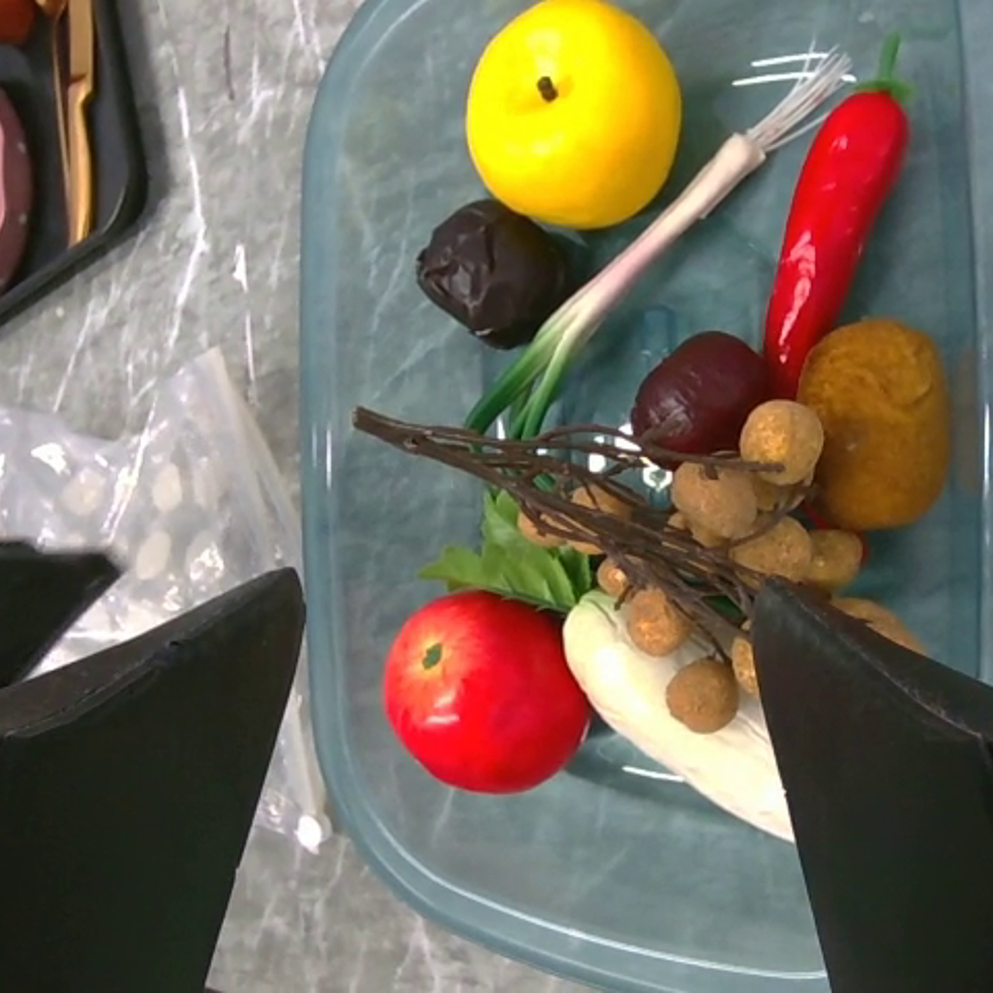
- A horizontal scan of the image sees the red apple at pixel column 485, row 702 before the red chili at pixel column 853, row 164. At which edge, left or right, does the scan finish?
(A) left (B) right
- (B)
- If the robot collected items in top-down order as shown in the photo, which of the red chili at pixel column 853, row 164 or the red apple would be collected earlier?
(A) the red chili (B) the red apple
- (A)
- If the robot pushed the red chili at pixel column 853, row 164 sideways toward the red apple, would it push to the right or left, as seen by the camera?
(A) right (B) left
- (B)
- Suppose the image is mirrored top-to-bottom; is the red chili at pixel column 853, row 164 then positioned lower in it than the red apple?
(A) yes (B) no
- (A)
